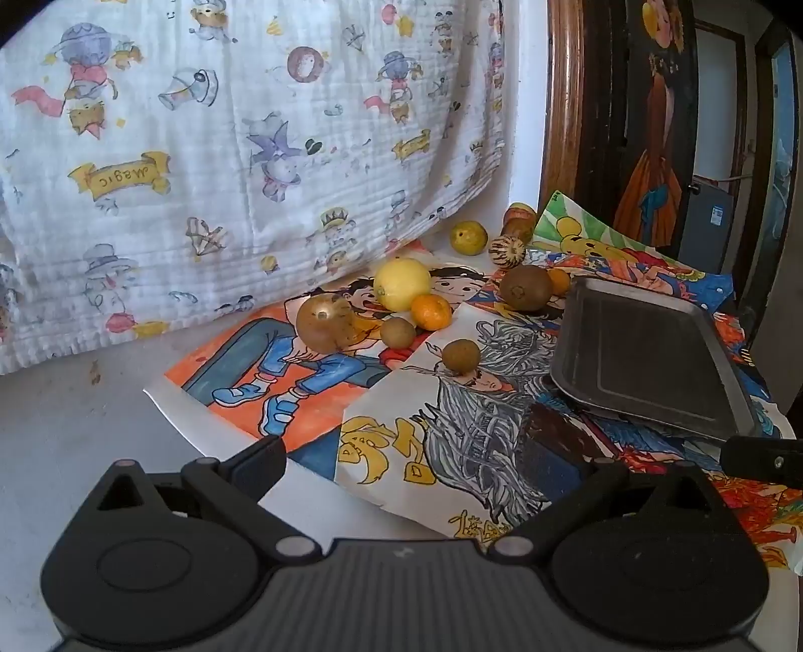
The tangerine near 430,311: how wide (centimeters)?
3.7

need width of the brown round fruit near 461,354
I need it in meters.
0.030

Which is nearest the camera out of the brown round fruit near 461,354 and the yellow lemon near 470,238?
brown round fruit

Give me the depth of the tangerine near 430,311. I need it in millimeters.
339

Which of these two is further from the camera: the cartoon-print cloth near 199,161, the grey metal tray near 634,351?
grey metal tray

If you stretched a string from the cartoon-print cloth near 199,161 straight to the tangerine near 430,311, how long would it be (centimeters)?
23.5

